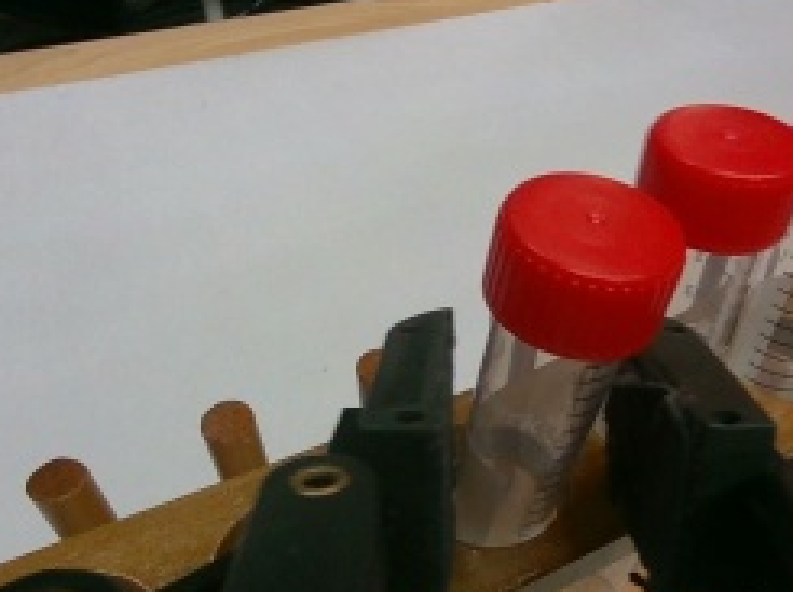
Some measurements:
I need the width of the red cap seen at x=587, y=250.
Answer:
Something like 0.6 inches.
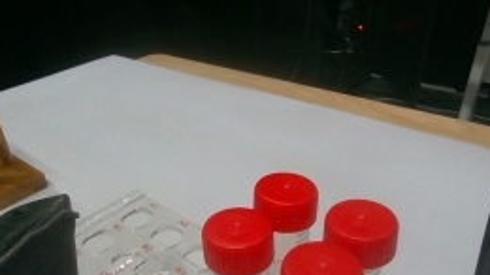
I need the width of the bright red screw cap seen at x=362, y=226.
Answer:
Something like 0.8 inches.
